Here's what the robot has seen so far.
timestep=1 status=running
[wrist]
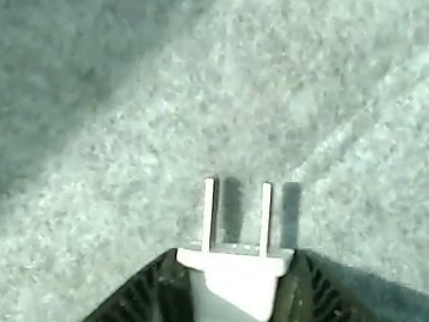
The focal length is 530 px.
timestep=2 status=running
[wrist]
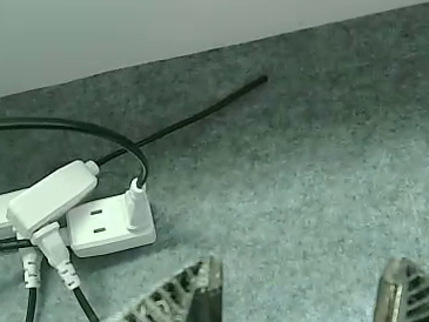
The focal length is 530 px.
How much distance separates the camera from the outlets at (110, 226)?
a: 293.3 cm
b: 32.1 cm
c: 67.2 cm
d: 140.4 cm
b
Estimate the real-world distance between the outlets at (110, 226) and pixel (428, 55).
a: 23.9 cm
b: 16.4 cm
a
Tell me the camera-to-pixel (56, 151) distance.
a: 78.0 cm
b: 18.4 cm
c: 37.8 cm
c
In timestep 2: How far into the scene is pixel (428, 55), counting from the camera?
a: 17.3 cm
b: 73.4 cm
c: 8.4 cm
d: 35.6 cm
d
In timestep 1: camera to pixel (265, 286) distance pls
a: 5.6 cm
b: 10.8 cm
b
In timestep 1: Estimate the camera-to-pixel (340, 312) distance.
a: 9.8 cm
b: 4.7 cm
a
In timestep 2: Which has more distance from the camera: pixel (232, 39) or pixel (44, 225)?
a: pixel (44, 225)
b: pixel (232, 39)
b
